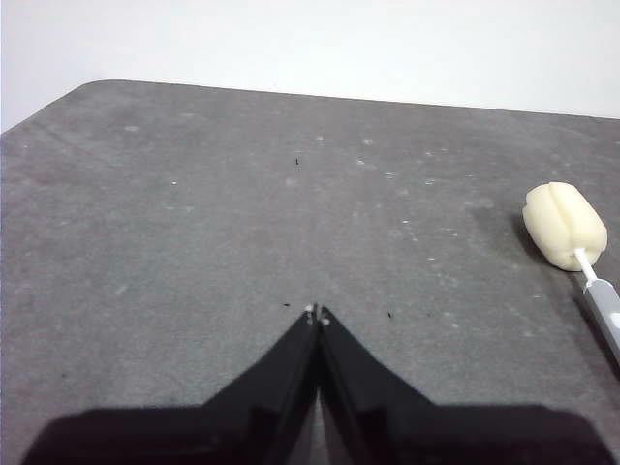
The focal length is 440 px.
1. Would the sponge appear on the left or right if this photo were shown mirrored? Return JSON.
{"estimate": "left"}
2. Looking at a transparency of this image from its reverse side, is the grey handle to the left or right? Return JSON.
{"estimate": "left"}
